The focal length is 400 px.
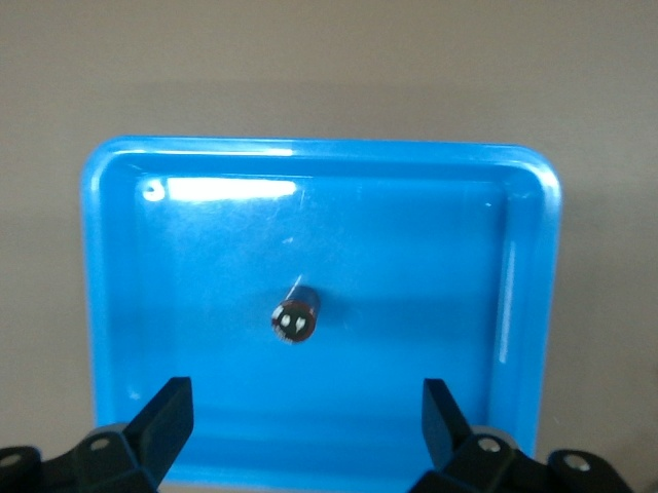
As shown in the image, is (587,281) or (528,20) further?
(587,281)

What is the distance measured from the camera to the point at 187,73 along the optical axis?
293mm

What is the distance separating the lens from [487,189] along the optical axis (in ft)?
0.966

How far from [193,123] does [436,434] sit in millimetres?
267

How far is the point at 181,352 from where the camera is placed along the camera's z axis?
322 millimetres

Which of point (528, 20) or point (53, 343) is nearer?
point (528, 20)

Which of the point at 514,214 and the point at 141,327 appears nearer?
the point at 514,214

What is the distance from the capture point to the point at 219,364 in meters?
0.323

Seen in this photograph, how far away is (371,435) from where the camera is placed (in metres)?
0.326

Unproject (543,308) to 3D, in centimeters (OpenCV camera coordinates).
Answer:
(14.9, 4.1, 28.0)

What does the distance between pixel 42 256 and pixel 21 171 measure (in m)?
0.068

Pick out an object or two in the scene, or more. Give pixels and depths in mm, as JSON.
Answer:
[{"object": "blue tray", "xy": [307, 149], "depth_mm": 265}, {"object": "capacitor", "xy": [295, 314], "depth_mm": 266}]

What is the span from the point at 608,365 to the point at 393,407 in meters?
0.173

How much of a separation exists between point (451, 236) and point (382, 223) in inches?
2.09

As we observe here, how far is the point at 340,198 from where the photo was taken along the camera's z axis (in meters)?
0.300

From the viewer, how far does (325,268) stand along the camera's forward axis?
30.8cm

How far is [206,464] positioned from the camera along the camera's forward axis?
0.310 metres

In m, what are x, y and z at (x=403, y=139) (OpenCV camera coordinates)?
(0.053, -0.083, 0.294)
